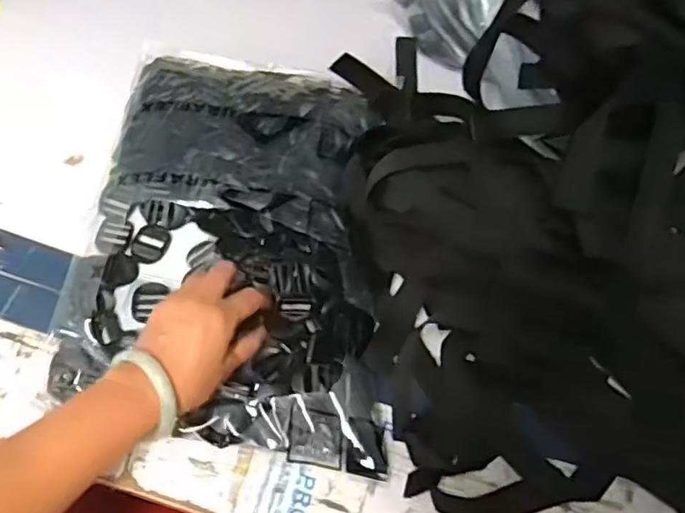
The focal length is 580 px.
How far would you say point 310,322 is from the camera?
1.645ft

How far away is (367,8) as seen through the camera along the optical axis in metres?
0.71

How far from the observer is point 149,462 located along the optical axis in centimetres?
44.2

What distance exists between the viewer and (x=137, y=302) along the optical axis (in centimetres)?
49.1

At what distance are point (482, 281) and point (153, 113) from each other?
34.3 centimetres

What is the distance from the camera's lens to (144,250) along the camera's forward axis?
1.683ft

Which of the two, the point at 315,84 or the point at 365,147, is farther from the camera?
the point at 315,84

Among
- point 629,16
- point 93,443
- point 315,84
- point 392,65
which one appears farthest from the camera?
point 392,65

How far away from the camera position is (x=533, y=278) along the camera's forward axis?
523mm

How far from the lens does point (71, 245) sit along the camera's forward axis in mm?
504

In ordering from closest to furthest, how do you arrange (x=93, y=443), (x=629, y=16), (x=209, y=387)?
(x=93, y=443) → (x=209, y=387) → (x=629, y=16)

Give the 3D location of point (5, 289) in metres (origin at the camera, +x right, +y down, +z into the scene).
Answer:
(-0.297, 0.029, 0.475)

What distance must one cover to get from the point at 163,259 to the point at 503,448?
0.33m

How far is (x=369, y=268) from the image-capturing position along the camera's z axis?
51.9 centimetres

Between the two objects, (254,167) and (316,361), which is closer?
(316,361)

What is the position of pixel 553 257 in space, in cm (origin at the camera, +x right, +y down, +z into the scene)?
(17.6, -0.1, 51.8)

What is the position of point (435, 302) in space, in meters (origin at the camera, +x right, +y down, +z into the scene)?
(0.077, 0.039, 0.514)

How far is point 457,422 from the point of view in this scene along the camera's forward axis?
0.50m

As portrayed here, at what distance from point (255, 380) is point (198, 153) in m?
0.23

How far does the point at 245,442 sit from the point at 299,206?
0.674ft

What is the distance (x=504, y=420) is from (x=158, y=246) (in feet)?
1.09

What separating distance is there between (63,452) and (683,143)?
0.52 metres

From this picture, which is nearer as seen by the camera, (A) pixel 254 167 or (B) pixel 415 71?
(A) pixel 254 167
